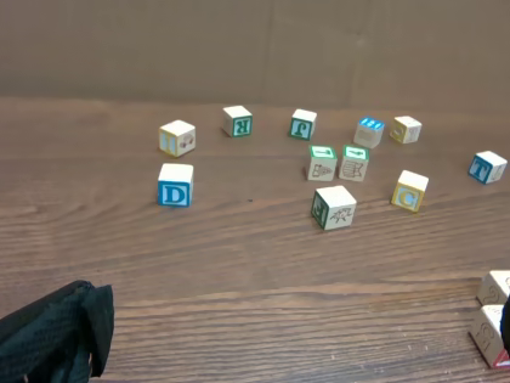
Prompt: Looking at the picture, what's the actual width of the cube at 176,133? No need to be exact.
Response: Approx. 40 millimetres.

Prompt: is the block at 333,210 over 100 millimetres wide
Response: No.

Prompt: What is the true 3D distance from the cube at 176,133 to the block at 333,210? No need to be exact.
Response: Approx. 201 millimetres.

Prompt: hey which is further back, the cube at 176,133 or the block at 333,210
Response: The cube.

